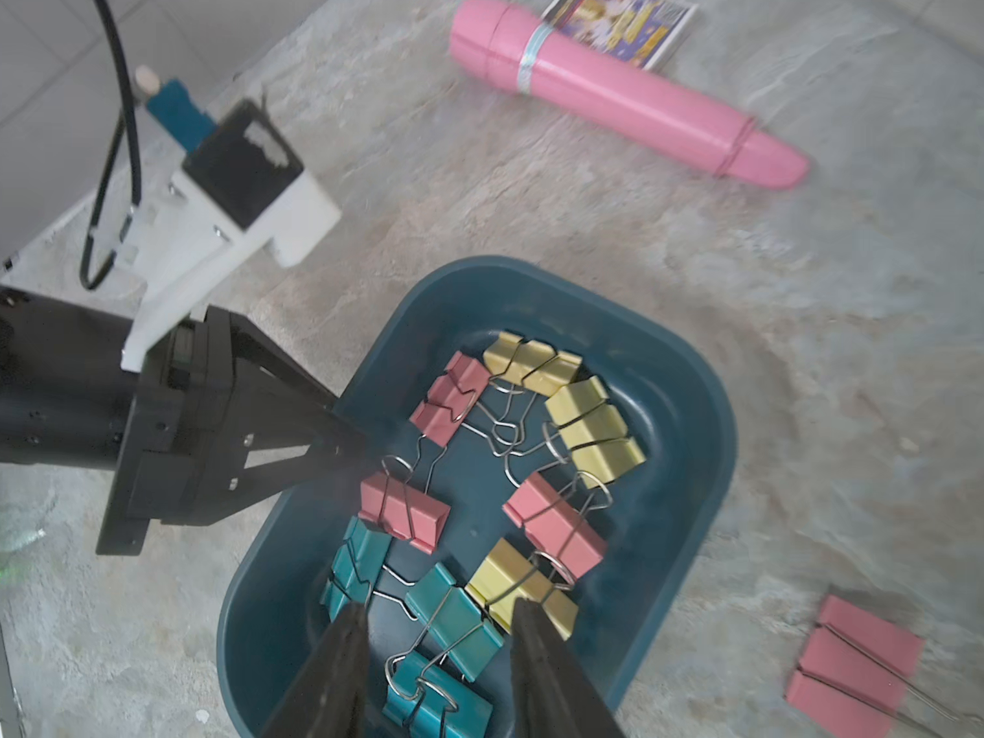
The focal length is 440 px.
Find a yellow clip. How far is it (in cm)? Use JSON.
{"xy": [607, 458], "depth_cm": 22.0}
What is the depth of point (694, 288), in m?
0.26
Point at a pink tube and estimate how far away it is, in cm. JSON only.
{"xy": [672, 118], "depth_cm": 25.5}
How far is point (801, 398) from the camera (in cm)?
22.9
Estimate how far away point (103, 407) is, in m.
0.15
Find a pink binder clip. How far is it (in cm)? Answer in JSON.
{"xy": [460, 385], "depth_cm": 25.3}
